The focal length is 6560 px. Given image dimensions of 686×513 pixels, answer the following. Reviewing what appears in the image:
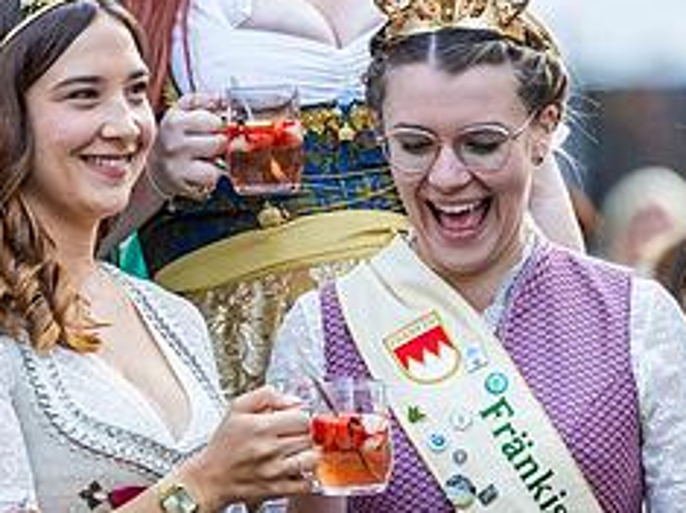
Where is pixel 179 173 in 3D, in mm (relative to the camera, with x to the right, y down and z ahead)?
(-235, -120, 9448)

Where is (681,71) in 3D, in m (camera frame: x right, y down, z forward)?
(1.30, -0.71, 25.26)

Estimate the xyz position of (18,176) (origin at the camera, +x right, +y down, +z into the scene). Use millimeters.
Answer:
(-446, -111, 9031)

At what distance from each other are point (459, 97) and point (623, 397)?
477 mm

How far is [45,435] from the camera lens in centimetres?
882

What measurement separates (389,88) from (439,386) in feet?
1.42

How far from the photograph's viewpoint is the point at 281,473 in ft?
27.7

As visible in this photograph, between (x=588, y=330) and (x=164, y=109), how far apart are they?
0.95 meters

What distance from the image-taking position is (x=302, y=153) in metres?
9.54

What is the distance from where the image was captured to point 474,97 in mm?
9074

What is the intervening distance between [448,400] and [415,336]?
110 millimetres

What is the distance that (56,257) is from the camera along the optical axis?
906 centimetres

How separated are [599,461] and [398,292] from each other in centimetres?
37

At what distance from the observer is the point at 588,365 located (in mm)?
9133

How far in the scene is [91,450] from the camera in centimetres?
884

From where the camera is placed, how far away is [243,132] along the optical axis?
9367mm

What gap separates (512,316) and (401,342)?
0.18 meters

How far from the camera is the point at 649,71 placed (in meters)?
25.3
